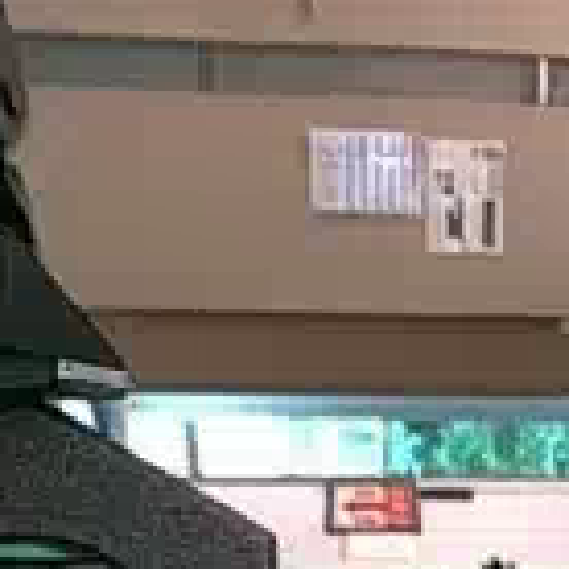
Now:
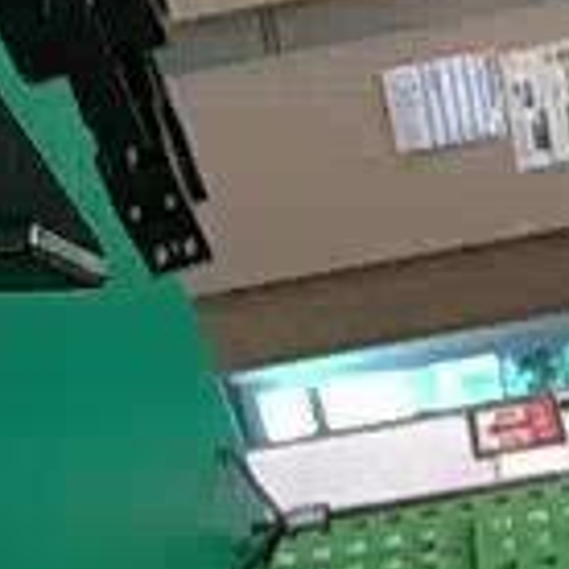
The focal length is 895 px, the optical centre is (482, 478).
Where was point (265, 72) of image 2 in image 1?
[197, 104]
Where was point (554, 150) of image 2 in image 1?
[465, 239]
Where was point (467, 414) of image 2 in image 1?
[328, 485]
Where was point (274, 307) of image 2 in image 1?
[158, 335]
